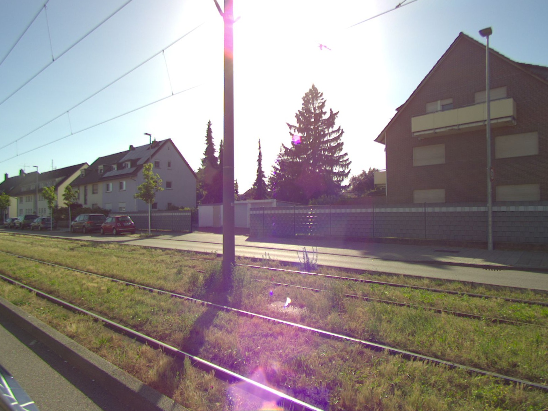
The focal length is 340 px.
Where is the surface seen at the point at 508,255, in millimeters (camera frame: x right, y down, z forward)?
(8584, 1786, 12614)

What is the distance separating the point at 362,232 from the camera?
58.4 ft

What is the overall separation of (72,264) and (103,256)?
9.46 feet

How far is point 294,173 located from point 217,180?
31.6 feet

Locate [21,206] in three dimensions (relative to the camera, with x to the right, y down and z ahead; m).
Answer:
(-55.69, 0.28, 74.76)

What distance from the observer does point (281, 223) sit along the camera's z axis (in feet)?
69.7

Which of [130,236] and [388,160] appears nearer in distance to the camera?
[388,160]

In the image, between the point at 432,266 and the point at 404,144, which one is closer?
the point at 432,266

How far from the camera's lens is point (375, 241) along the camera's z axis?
1712cm

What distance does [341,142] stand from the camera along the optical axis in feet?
147

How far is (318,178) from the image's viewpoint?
44.9 m

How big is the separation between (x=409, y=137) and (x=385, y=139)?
1.62 m

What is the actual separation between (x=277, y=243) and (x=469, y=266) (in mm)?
9881

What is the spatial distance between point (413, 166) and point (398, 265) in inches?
516

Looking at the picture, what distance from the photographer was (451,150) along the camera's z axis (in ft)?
68.5

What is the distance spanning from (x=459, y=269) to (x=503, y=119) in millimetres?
11564

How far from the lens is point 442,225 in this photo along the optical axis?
1533 cm

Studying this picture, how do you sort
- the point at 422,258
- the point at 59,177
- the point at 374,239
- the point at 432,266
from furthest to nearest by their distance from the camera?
the point at 59,177
the point at 374,239
the point at 422,258
the point at 432,266

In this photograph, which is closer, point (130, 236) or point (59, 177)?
point (130, 236)

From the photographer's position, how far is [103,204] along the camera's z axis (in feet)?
163

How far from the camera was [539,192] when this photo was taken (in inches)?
711

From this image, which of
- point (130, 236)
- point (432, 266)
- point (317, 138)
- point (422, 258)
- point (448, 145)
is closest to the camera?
point (432, 266)

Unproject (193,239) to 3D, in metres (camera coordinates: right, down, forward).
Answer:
(-5.36, 2.21, 22.66)
